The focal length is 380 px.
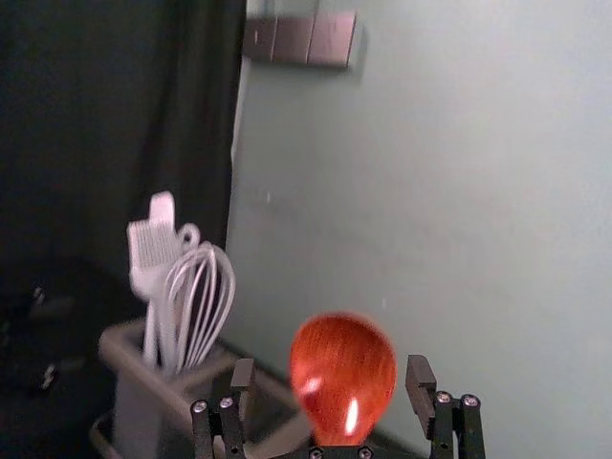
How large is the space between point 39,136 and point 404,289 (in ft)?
2.37

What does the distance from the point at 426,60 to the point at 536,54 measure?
0.17 metres

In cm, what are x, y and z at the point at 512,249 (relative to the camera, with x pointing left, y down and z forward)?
(-34.6, 3.2, 62.7)

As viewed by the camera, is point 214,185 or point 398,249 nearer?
point 398,249

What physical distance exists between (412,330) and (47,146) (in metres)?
0.76

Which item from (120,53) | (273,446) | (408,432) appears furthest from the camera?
(408,432)

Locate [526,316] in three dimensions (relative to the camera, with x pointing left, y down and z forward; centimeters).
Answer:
(-37.1, 14.4, 62.7)

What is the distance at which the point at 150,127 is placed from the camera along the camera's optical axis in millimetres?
781

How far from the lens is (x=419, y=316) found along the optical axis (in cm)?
72.1

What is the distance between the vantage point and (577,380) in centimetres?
60.0

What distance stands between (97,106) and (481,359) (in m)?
0.85

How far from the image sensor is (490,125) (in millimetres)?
621

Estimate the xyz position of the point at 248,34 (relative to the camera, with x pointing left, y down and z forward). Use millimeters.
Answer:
(122, -416, 797)

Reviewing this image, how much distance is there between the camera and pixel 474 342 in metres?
0.68

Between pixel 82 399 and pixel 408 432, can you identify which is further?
pixel 408 432

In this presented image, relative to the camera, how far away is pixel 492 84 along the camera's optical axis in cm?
61.2

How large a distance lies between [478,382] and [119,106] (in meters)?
0.85

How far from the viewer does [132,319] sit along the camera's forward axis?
604mm

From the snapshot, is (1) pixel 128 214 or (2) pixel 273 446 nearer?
(2) pixel 273 446

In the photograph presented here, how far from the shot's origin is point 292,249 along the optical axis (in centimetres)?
85.2

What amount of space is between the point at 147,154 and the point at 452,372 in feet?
2.47

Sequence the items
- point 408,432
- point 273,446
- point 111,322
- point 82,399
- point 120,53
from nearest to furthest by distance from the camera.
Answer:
point 273,446
point 82,399
point 111,322
point 120,53
point 408,432

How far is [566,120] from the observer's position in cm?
56.8
